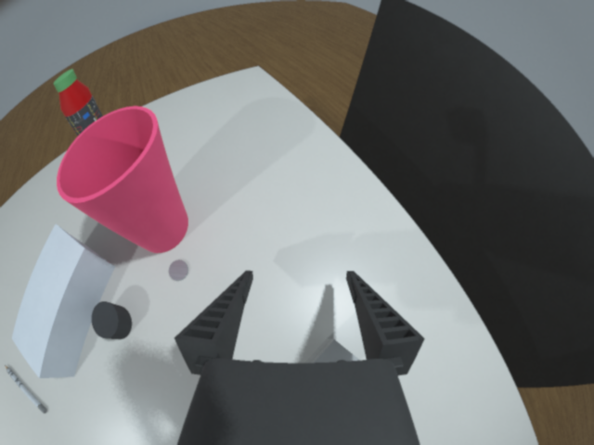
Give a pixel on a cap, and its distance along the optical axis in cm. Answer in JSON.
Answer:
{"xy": [110, 321], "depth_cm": 13.6}

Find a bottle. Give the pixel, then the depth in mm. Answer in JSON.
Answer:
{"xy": [76, 102], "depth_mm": 168}

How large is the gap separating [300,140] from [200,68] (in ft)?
6.500

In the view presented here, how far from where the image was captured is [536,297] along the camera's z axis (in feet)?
1.014

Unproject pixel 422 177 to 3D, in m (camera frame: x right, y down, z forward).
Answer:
(0.304, -0.109, 0.510)

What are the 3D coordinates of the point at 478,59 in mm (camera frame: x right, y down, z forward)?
(311, -279, 251)

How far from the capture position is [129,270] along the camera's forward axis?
17.8cm

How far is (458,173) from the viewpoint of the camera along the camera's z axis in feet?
1.364

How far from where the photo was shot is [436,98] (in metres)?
0.373

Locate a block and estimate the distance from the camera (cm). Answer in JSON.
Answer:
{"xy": [62, 305], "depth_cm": 11.3}

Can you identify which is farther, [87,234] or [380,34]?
[380,34]

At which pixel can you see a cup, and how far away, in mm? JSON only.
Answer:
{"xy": [137, 192], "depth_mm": 111}

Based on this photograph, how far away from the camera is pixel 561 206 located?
22.3 cm

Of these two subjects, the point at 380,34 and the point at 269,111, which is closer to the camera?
the point at 269,111

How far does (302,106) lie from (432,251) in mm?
247

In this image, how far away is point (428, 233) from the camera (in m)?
0.572

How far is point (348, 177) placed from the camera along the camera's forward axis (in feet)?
0.813

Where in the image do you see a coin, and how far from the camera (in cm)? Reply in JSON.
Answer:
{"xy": [178, 270], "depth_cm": 18.3}

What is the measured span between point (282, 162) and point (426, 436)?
1.040ft

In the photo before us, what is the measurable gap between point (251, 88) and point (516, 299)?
0.700 metres

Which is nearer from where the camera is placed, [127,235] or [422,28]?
[127,235]

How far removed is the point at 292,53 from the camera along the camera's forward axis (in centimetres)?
181.5
